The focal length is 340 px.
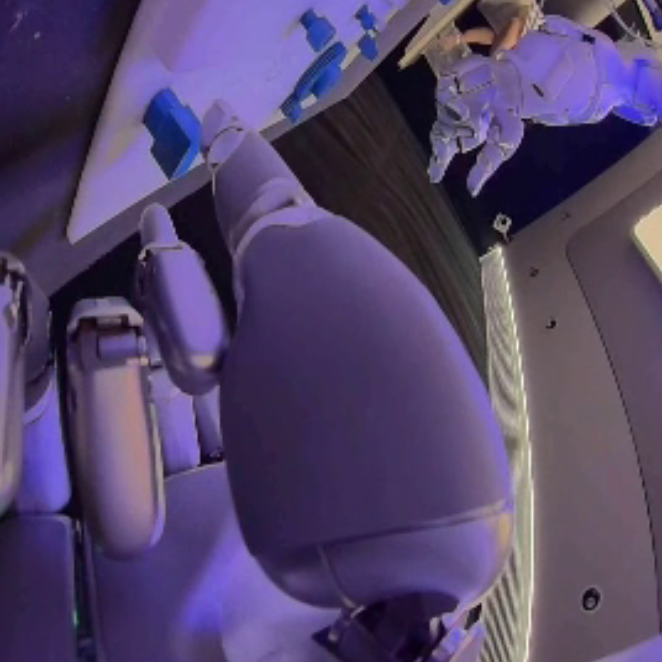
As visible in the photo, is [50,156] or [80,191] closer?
[50,156]

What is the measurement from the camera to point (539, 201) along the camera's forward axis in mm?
2665

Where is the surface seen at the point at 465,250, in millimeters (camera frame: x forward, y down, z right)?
(2629, -489, 1114)

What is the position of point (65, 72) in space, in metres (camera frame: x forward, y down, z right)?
(0.064, -0.060, -0.076)

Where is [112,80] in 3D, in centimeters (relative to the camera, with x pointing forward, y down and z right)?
(8.3, -6.8, -7.3)

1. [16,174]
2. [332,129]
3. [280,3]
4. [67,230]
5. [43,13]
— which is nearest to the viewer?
[43,13]

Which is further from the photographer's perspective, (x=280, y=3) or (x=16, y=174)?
(x=280, y=3)

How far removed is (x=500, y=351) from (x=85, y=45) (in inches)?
99.74

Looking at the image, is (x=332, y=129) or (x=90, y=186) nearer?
(x=90, y=186)

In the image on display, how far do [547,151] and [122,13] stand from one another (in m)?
3.27

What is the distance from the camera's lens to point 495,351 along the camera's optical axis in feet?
7.48

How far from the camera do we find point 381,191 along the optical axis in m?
1.71

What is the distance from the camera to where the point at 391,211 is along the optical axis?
1.72 meters

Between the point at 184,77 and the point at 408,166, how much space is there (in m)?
2.30

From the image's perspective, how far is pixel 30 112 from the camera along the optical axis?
62 millimetres

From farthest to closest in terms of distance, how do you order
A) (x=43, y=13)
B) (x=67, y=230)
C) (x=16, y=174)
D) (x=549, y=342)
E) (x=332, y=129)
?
(x=549, y=342), (x=332, y=129), (x=67, y=230), (x=16, y=174), (x=43, y=13)

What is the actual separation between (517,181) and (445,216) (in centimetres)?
86.5

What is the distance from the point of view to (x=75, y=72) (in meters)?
0.07

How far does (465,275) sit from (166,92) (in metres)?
2.56

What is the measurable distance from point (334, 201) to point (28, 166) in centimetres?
130.9

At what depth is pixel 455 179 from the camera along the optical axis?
2.77 meters

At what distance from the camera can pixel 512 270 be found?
2.63m

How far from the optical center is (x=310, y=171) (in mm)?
1253
